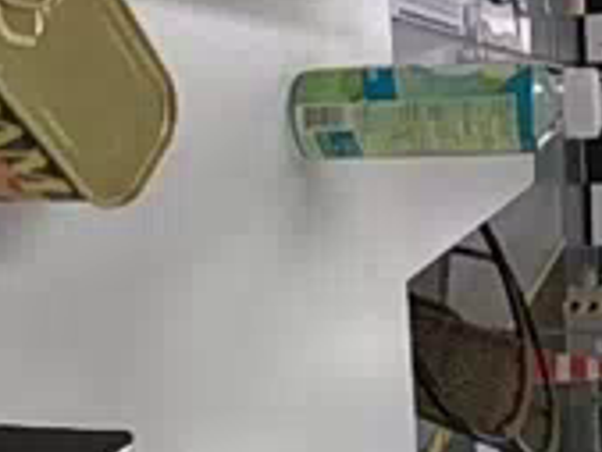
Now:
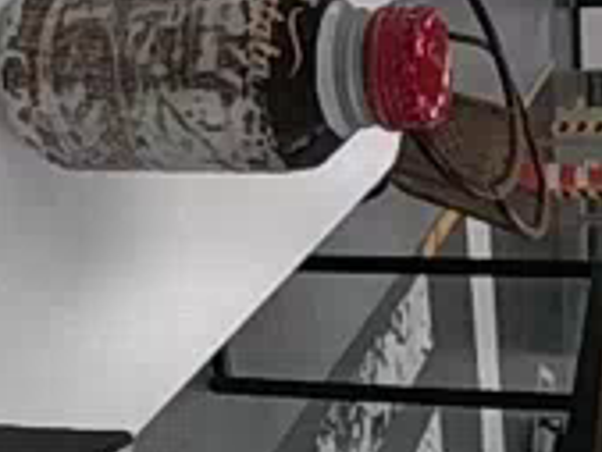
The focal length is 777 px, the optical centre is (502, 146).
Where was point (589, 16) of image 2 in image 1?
[600, 192]
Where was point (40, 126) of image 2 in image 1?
out of view
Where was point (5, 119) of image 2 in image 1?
out of view
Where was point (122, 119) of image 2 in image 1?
out of view
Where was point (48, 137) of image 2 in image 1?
out of view
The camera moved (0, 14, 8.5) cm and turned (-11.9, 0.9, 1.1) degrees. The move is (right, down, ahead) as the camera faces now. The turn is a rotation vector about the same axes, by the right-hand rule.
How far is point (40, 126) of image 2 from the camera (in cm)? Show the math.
Same point in image 1: out of view, so can't triangulate
Depth ≈ 23.2 cm
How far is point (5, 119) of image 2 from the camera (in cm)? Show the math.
Same point in image 1: out of view, so can't triangulate
Depth ≈ 23.6 cm
